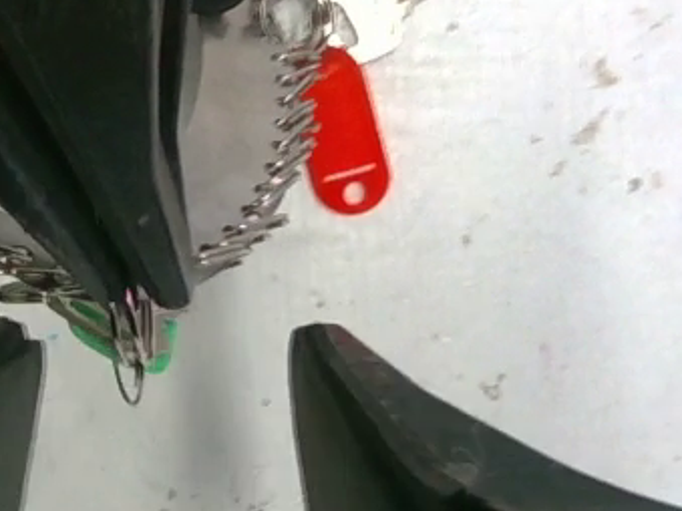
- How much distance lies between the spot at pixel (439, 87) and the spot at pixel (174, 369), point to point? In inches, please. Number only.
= 4.4
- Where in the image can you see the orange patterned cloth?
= Not in this picture.
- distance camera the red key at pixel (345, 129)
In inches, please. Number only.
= 9.9
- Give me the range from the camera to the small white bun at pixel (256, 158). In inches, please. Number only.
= Not in view.
